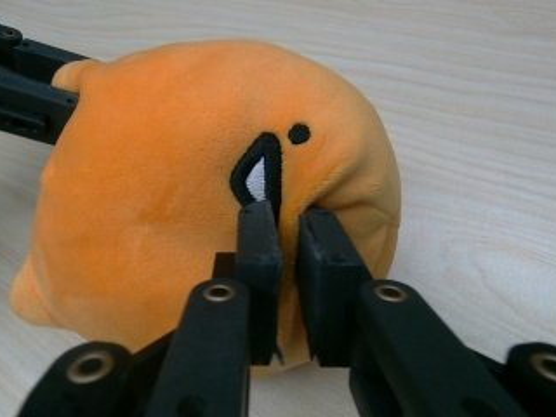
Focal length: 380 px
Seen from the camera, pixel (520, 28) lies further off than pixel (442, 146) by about 1.4 inches.
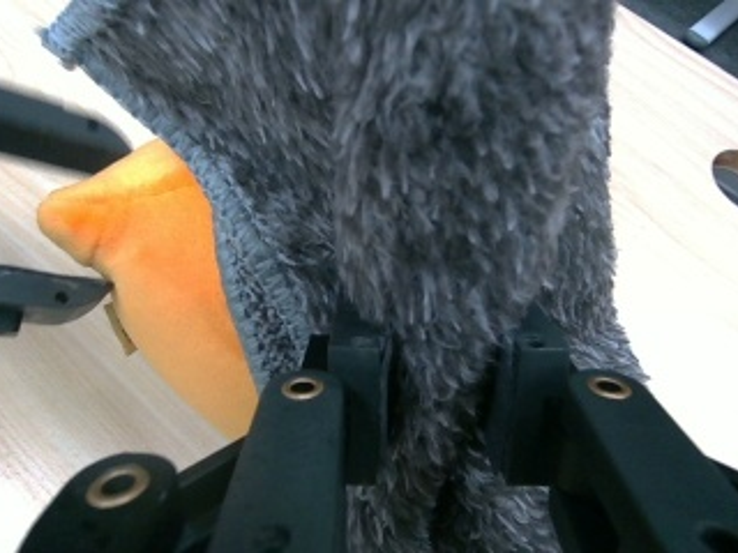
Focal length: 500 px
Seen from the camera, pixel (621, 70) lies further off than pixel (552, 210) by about 10.2 inches.
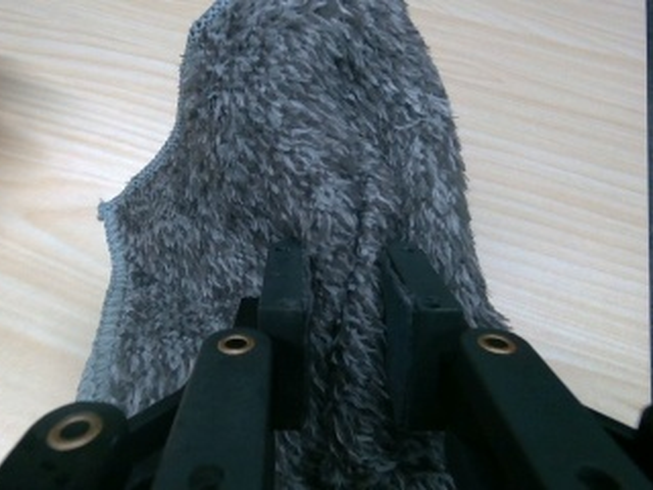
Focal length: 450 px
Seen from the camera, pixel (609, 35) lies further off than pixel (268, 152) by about 7.6 inches.
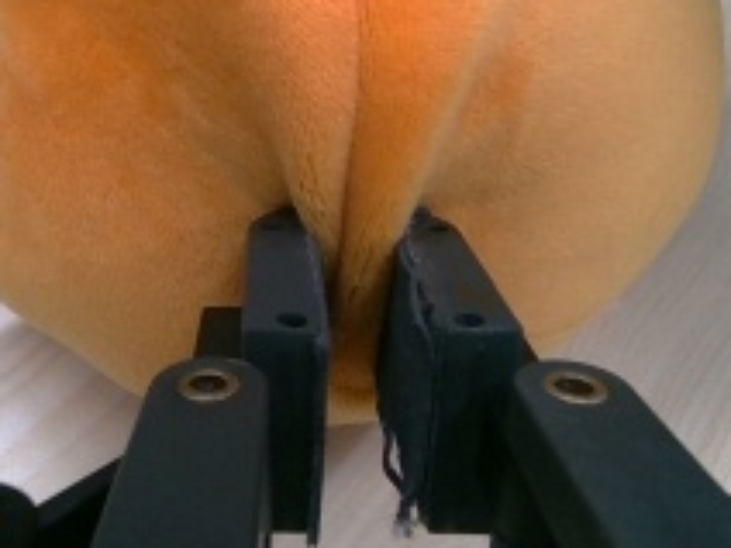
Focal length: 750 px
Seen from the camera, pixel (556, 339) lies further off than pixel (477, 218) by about 1.3 inches.
